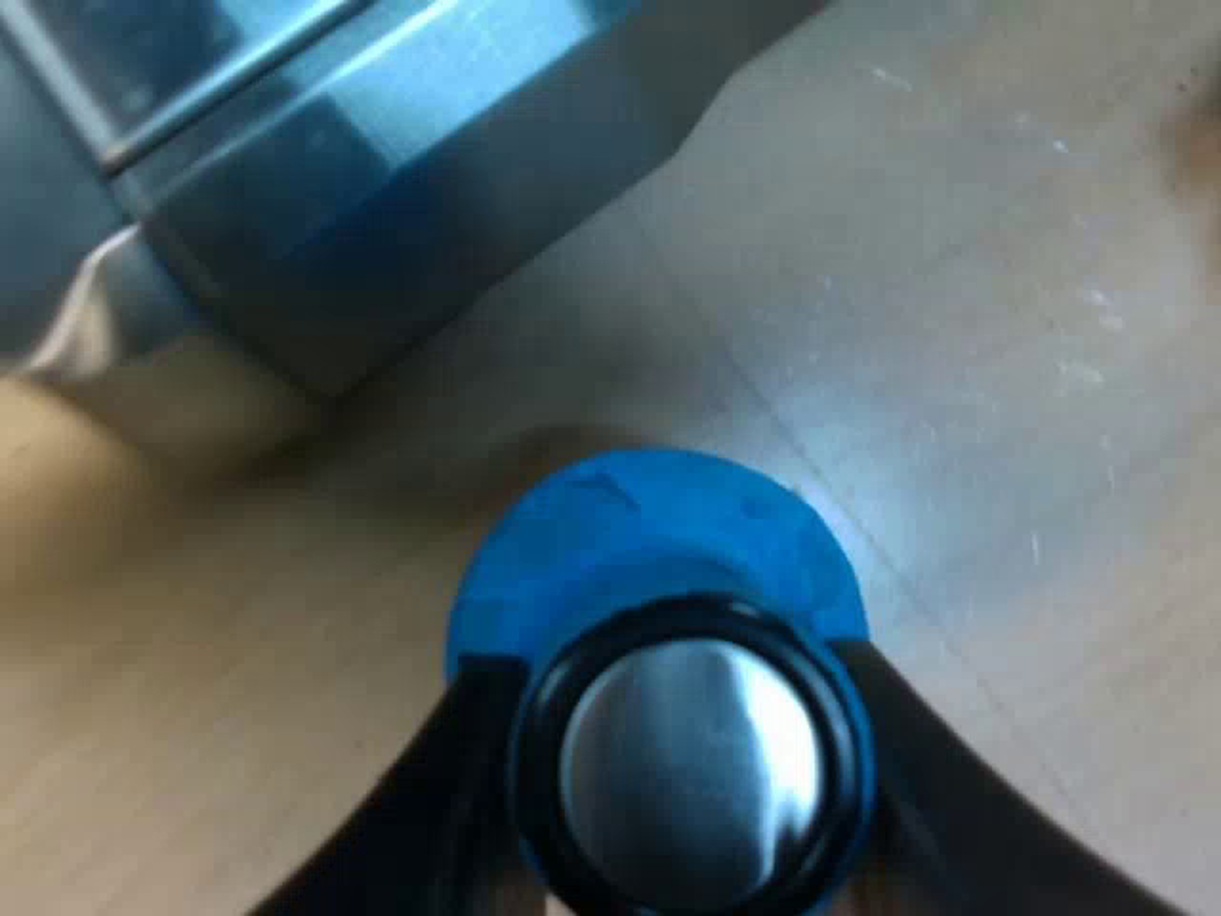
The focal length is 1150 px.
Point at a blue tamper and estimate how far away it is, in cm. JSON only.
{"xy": [649, 544], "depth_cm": 12.3}
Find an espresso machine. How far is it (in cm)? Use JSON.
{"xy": [382, 191], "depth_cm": 12.0}
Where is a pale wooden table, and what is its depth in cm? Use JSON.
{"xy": [993, 287], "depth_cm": 17.7}
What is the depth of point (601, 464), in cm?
13.2
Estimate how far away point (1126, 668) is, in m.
0.178
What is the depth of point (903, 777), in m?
0.082
